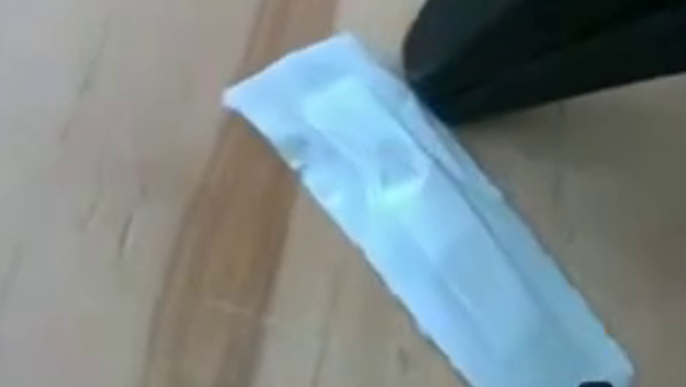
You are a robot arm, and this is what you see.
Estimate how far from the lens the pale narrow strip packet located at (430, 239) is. 11.4 cm or so.
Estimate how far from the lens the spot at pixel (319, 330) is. 10.8 cm or so.
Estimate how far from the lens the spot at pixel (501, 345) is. 11.1 cm or so.
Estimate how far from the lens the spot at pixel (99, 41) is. 11.5 cm or so.
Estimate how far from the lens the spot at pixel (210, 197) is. 11.1 cm or so.
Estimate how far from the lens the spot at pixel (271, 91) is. 11.7 cm or so.
